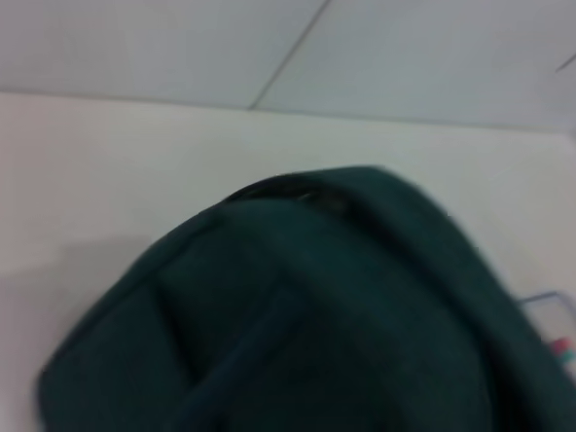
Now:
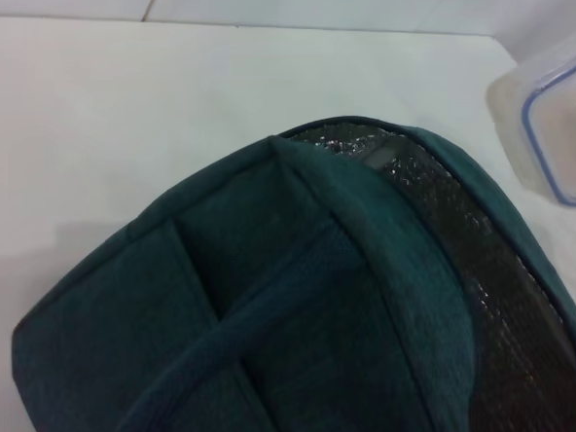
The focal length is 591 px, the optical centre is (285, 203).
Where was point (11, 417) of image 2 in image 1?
out of view
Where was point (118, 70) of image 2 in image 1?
[228, 154]
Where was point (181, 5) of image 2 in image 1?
[287, 97]
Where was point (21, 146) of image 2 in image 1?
[145, 222]
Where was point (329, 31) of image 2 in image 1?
[414, 123]
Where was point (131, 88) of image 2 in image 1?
[238, 171]
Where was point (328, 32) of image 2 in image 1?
[414, 124]
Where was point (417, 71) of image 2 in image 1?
[497, 165]
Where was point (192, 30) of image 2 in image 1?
[292, 119]
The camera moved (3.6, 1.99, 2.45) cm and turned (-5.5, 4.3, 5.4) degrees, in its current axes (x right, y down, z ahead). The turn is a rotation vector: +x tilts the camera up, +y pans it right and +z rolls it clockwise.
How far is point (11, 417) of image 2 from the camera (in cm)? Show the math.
In image 1: out of view, so can't triangulate
Depth ≈ 27.4 cm
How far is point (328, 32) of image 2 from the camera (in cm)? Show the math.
In image 1: (414, 124)
Lens distortion: small
With the camera's turn undone = (414, 124) rotated by (5.5, -4.3, -5.4) degrees = (359, 57)
Shift in x = 359 - 328 = 31 px
Pixels from centre = 359 - 285 = 74 px
Depth = (focal length * move right - pixels from centre * move ahead) / shift = (591 * 3.6 - 74 * 2.45) / 31 = (2127.6 - 181.3) / 31 = 1946.3 / 31 = 62.8 cm
